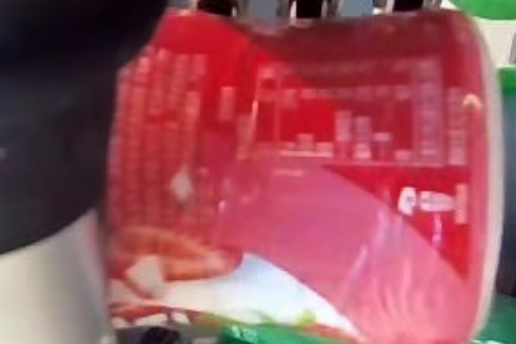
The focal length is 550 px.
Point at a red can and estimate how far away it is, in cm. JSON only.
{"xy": [307, 172], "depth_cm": 9.3}
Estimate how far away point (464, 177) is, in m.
0.087
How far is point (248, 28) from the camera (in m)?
0.103
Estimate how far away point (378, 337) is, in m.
0.093
